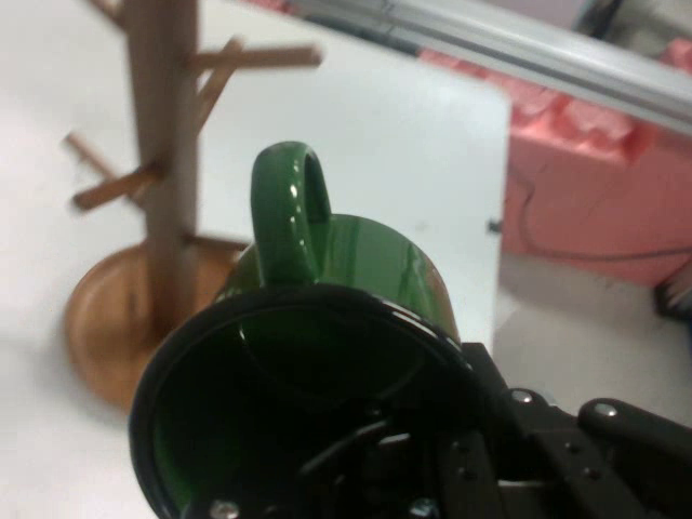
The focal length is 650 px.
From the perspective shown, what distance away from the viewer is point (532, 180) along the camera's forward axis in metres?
1.204

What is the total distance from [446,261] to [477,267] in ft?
0.097

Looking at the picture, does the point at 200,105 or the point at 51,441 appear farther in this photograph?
the point at 51,441

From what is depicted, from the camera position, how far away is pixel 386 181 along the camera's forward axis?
625mm

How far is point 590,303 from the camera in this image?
136.1 centimetres

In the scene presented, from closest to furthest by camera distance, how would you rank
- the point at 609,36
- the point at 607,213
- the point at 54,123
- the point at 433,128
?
1. the point at 54,123
2. the point at 433,128
3. the point at 607,213
4. the point at 609,36

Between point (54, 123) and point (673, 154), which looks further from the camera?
point (673, 154)

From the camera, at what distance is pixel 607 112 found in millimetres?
1135

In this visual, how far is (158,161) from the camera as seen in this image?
301 mm

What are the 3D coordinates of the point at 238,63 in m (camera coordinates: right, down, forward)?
(-0.040, -0.072, 0.243)

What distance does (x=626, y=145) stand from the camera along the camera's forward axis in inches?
45.09

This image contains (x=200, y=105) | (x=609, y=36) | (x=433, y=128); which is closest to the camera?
(x=200, y=105)

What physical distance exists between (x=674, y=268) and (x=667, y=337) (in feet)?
0.471

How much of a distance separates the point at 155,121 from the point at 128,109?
355 mm

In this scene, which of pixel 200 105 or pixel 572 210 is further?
pixel 572 210

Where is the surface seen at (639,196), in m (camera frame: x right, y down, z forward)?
(0.533, -0.114, 1.201)

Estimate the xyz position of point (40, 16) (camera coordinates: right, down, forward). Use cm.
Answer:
(-29.8, -23.6, 64.2)

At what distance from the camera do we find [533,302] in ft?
4.359

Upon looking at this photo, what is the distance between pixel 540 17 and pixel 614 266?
1.804ft

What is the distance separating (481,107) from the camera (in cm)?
72.1

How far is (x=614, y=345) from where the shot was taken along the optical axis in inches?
51.90

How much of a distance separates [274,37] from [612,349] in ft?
3.135

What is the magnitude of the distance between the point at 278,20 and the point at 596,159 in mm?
667
